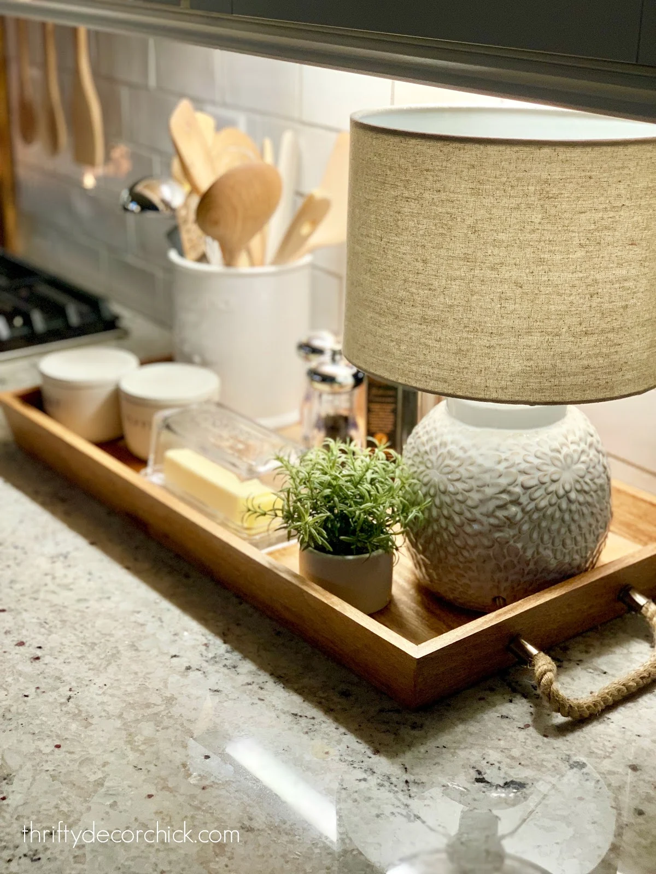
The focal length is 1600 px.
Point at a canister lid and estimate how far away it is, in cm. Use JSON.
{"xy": [170, 384], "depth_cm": 158.0}
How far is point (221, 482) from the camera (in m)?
1.42
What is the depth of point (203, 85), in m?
1.85
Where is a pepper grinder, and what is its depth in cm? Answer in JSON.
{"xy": [311, 358], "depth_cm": 153.8}
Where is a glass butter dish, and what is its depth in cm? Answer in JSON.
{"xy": [221, 466], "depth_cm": 146.3}
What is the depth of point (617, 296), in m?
1.17
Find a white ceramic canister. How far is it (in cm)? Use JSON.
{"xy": [246, 332], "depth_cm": 160.9}
